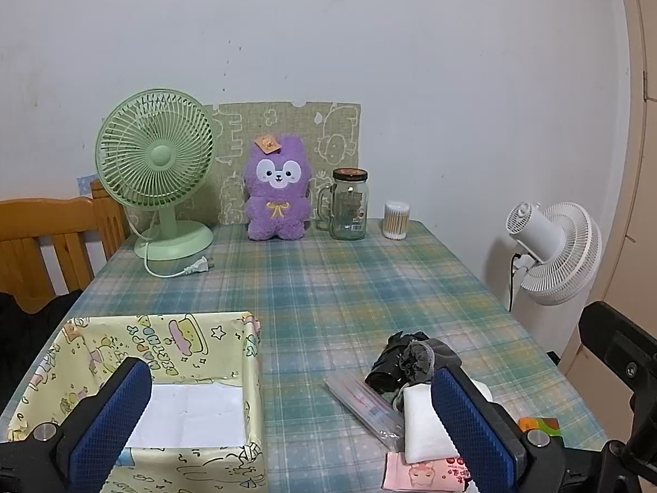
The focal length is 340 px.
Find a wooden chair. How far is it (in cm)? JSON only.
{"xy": [10, 248], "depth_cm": 72.7}
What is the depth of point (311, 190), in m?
0.776
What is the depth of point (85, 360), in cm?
30.0
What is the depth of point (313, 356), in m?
0.399
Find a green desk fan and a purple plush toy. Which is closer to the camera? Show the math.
Green desk fan: pixel (156, 171), depth ≈ 51.5 cm
Purple plush toy: pixel (278, 190), depth ≈ 67.0 cm
Depths: 51.5 < 67.0
Closer: green desk fan
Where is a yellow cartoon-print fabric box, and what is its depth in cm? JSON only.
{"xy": [198, 336], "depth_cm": 31.3}
